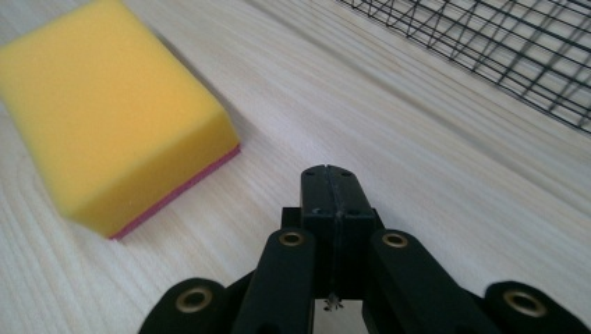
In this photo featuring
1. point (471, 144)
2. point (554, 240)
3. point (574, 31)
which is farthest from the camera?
point (574, 31)

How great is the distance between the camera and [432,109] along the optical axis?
0.150 meters

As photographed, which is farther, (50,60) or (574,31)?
(574,31)

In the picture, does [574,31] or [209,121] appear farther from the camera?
[574,31]

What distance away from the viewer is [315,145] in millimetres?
146

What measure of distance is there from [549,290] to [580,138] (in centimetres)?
7.3

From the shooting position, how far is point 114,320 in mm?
117

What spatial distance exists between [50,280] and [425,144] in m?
0.174

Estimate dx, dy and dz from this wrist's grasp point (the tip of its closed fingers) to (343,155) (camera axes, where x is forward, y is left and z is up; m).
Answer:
(0.030, -0.014, 0.012)

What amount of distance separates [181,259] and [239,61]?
0.365 ft

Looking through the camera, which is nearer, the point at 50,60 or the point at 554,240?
the point at 554,240

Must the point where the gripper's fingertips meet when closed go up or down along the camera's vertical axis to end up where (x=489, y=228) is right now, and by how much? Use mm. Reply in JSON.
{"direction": "down", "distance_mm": 19}

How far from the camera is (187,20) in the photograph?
19.4cm

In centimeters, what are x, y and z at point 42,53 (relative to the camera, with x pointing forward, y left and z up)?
(14.4, 12.1, 5.4)

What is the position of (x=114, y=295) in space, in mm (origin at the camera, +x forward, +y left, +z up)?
(121, 72, -52)

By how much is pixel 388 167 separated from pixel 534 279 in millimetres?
68

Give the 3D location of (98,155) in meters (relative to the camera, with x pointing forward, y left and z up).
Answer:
(0.116, 0.076, 0.004)

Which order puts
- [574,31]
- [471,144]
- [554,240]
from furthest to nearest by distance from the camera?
[574,31] > [471,144] > [554,240]

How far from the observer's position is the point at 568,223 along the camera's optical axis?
0.121 metres

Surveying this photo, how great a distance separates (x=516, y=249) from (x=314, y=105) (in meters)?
0.107

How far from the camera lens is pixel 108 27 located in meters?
0.149

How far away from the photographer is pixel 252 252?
12.5cm

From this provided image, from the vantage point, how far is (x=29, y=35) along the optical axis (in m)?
0.151

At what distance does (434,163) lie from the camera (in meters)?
0.137

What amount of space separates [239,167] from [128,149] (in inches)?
1.84

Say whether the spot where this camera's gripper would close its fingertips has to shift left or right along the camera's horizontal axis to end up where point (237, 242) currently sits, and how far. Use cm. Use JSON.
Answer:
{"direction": "left", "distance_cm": 3.3}

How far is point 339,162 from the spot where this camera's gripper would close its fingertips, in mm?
32
